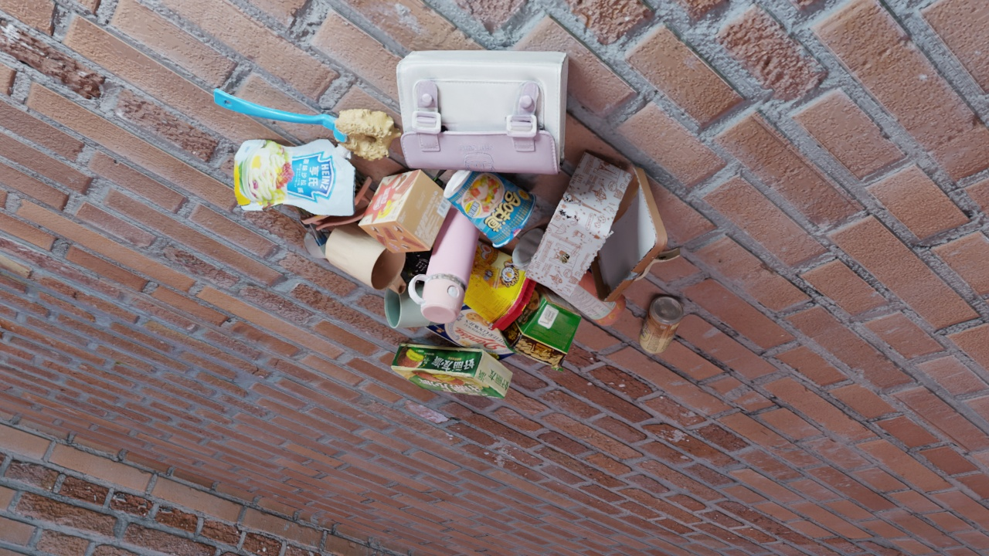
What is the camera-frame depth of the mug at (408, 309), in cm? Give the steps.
Edge pixels: (383, 299), (423, 290)
True size across the line of sight ≈ 7.4 cm
Size in pixels = √((423 - 383)² + (299 - 290)²) = 41 px
Focal length ≈ 710 px
Depth = focal length · true size / size in pixels = 710 · 7.4 / 41 = 128.1 cm
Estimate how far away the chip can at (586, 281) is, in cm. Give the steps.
Edge pixels: (519, 236), (615, 321)
True size across the line of sight ≈ 21.3 cm
Size in pixels = √((615 - 519)² + (321 - 236)²) = 128 px
Depth = focal length · true size / size in pixels = 710 · 21.3 / 128 = 118.1 cm
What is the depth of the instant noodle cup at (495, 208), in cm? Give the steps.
Edge pixels: (457, 170), (519, 232)
True size across the line of sight ≈ 12.8 cm
Size in pixels = √((519 - 457)² + (232 - 170)²) = 88 px
Depth = focal length · true size / size in pixels = 710 · 12.8 / 88 = 103.3 cm
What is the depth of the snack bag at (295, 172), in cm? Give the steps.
Edge pixels: (233, 177), (355, 177)
True size across the line of sight ≈ 18.0 cm
Size in pixels = 355 - 233 = 122 px
Depth = focal length · true size / size in pixels = 710 · 18.0 / 122 = 104.8 cm
